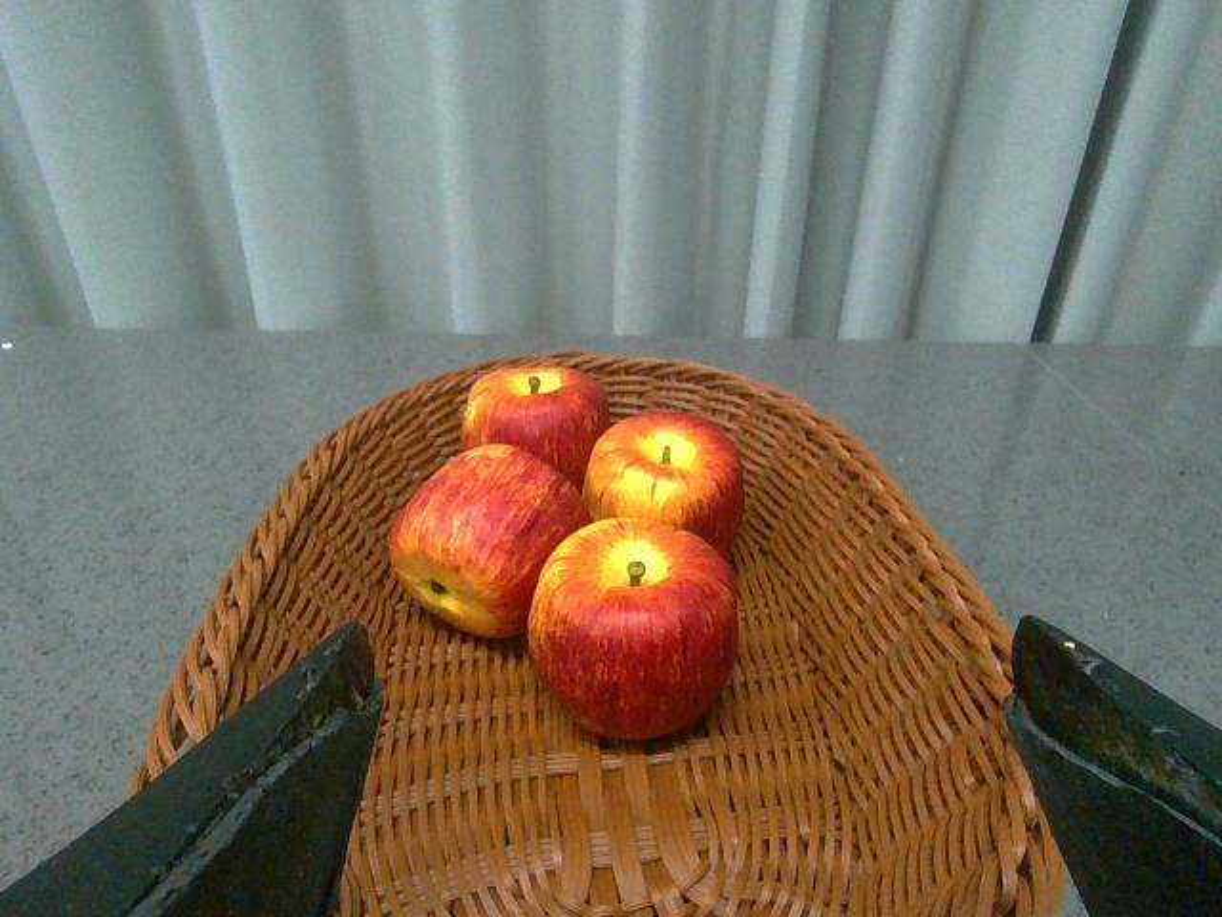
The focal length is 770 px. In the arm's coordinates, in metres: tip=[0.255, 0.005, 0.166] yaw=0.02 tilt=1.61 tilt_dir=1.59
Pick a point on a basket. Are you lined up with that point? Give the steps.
Basket: pixel (898, 633)
Where the gripper would land if lowered straight down: below the picture
Gap right in the picture ≈ 0.088 m
Gap up in the picture ≈ 0.118 m
Picture right, in the arm's axes = (cos(yaw), sin(yaw)) = (cos(0.02), sin(0.02)) = (1.000, 0.020)
Picture up, in the arm's axes = (-sin(yaw), cos(yaw)) = (-0.020, 1.000)
Move = gap right · picture right + gap up · picture up = 0.088 · (1.000, 0.020) + 0.118 · (-0.020, 1.000) = (0.086, 0.120) m
Goal = tip + move = (0.255, 0.005) + (0.086, 0.120) = (0.341, 0.125) m
Length of the move = √(0.086² + 0.120²) = 0.148 m
Lined up (within 0.02 m)? 0.148 ≥ 0.02, so no
